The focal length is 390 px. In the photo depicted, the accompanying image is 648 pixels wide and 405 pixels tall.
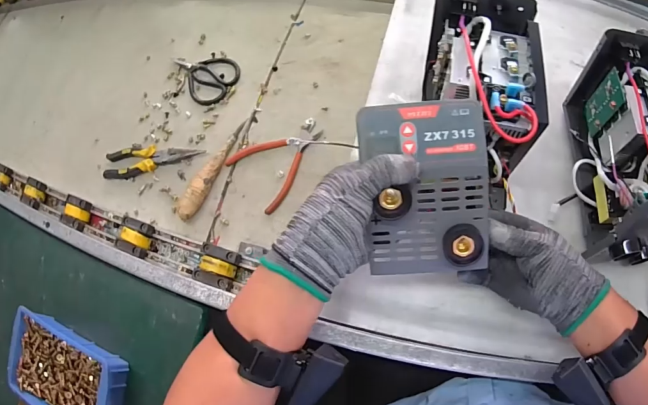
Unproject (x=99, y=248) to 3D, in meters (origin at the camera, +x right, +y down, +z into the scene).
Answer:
(-0.316, 0.067, 0.485)

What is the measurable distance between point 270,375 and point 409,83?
1.343ft

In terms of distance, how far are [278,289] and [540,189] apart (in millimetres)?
339

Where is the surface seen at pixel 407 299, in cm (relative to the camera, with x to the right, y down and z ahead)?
(9.0, 10.7, 41.4)

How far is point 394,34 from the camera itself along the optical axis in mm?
539

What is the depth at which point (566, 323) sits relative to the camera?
314mm

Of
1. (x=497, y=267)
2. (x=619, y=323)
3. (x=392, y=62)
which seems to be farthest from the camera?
(x=392, y=62)

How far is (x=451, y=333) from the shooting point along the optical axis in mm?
403

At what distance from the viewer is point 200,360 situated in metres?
0.315

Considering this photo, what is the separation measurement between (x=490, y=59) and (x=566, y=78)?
0.755 ft

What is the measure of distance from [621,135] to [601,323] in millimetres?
206

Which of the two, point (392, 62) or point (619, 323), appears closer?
point (619, 323)

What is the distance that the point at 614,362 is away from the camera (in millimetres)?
267

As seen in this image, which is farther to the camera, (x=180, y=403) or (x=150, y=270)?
(x=150, y=270)

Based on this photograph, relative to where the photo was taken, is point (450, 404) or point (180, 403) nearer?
point (180, 403)

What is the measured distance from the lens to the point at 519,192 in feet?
1.434

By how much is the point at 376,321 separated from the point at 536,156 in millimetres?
284

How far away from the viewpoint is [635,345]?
0.255 meters

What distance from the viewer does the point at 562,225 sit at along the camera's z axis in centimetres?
41.5

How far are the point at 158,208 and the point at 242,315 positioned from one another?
13.26 inches

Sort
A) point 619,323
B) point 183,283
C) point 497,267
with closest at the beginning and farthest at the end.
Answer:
point 619,323
point 497,267
point 183,283

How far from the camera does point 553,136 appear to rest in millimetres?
446

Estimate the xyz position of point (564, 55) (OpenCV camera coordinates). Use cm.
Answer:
(36.6, -22.3, 48.8)
